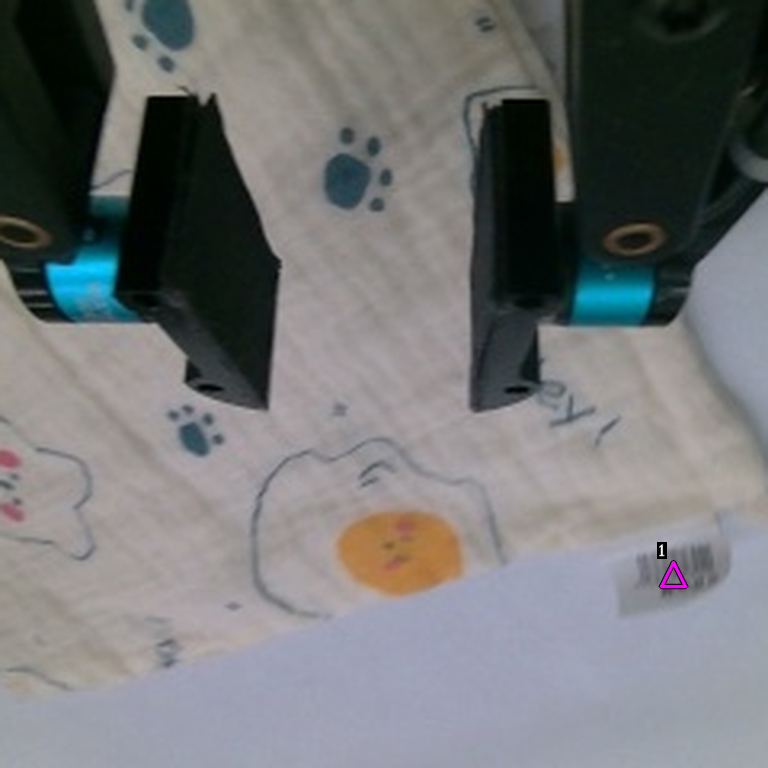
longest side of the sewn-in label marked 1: 3 cm
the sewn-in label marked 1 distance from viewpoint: 19 cm
